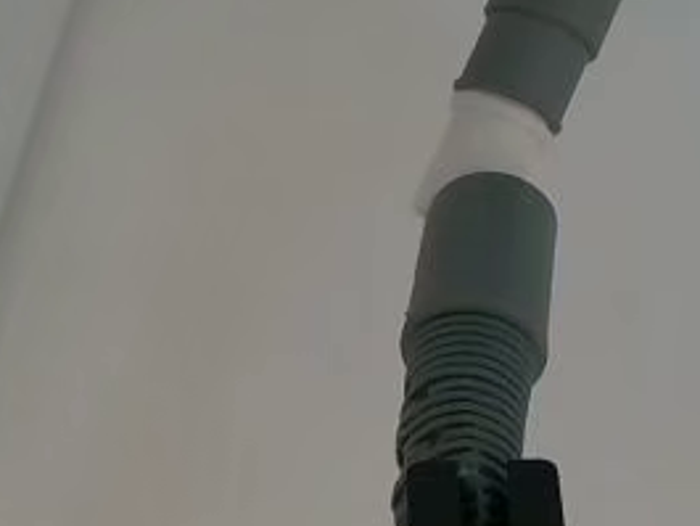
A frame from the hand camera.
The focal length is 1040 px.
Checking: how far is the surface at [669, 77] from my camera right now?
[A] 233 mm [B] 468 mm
B

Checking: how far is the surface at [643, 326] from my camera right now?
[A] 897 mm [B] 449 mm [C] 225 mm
B

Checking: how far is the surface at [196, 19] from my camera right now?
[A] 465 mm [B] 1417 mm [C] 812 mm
A

